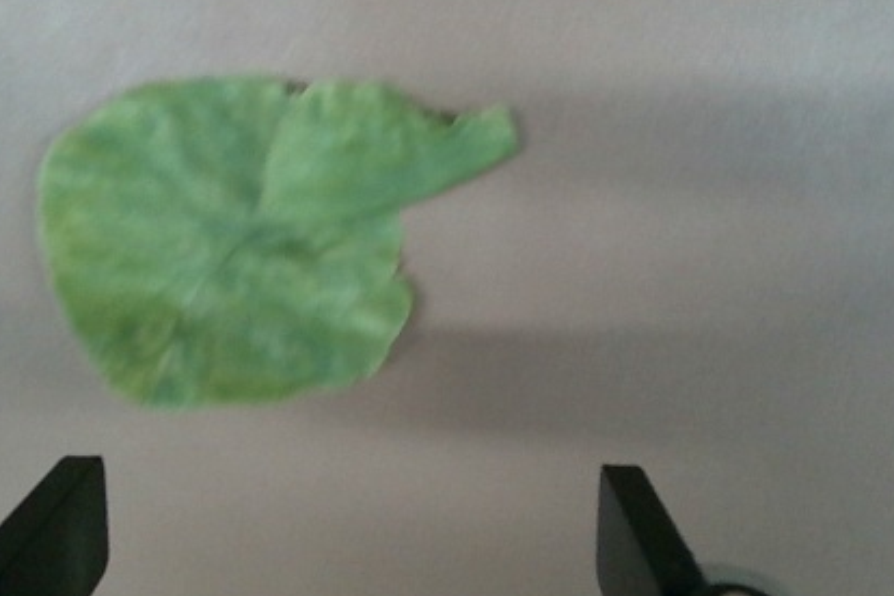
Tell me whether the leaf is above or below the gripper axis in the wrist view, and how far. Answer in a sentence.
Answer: In the end effector frame, the vertical misalignment between the approach axis and the leaf is 4.6 centimeters up.
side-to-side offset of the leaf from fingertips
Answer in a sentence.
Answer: The left/right displacement of the leaf relative to the tool tip is 4.8 centimeters left.
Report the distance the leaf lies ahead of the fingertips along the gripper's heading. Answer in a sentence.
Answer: Moving straight along its axis, the tool tip reaches the level of the leaf after 10.1 centimeters.
